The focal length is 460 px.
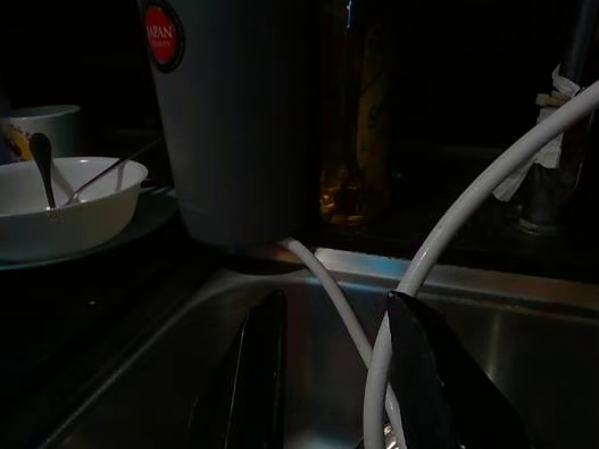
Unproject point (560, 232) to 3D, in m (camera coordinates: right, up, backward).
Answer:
(0.205, -0.006, -0.357)

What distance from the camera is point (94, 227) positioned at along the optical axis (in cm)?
32.0

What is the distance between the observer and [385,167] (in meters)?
0.399

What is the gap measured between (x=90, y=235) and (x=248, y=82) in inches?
6.03

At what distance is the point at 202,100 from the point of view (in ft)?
1.044

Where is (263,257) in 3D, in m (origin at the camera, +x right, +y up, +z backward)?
(-0.031, -0.028, -0.391)

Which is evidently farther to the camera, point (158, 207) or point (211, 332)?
point (158, 207)

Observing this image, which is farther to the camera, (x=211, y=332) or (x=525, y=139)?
(x=211, y=332)

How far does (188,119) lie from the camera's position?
33.0 centimetres

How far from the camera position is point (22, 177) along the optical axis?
40.1 centimetres

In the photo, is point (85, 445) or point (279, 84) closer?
point (85, 445)

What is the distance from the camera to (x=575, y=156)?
30.3cm

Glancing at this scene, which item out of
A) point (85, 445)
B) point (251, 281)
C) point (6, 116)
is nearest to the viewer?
point (85, 445)

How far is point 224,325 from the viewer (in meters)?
0.370

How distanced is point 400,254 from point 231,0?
0.717ft

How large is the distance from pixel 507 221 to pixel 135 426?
0.324 metres

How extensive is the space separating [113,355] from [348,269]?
185mm

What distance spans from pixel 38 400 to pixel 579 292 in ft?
1.144

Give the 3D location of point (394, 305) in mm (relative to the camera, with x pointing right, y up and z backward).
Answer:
(22, -19, -105)

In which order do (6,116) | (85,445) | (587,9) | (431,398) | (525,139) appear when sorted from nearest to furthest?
(431,398), (525,139), (85,445), (587,9), (6,116)

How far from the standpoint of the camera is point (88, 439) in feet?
0.865

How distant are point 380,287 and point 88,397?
0.217m

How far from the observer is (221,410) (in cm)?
7.0
